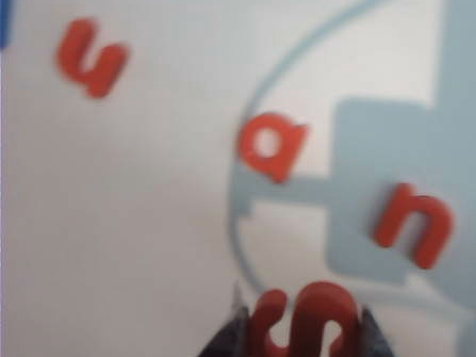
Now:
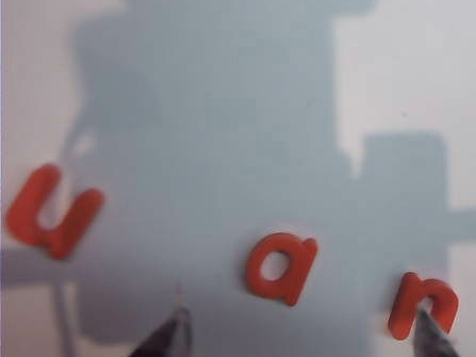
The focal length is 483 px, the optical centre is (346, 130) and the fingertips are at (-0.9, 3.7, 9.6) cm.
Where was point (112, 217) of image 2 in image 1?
[134, 72]
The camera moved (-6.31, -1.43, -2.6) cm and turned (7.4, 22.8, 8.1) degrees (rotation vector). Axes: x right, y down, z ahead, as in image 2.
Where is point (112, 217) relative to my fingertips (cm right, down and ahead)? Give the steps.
Match in image 1: (134, 72)
Lens distortion: small
Without the rotation = (134, 72) rotated by (-7.4, -22.8, -8.1) degrees = (-165, 184)
Disparity in x = -165 - 112 = -277 px
Pixels from centre = -165 - 346 = -511 px
Depth = (focal length * move right - pixels from centre * move ahead) / disparity = (483 * (-6.31) - (-511) * (-2.6)) / (-277) = (-3047.73 - 1328.6) / (-277) = -4376.33 / (-277) = 15.8 cm
Right of the camera = (x - centre x) * depth / focal length = (112 - 346) * 15.8 / 483 = -7.7 cm
Down from the camera = (y - centre y) * depth / focal length = (217 - 130) * 15.8 / 483 = 2.8 cm
Offset = (right, down, depth) - fingertips = (-7.7, 2.8, 15.8) - (-0.9, 3.7, 9.6) = (-6.8, -0.9, 6.2) cm
Is that point where the fingertips would close? no
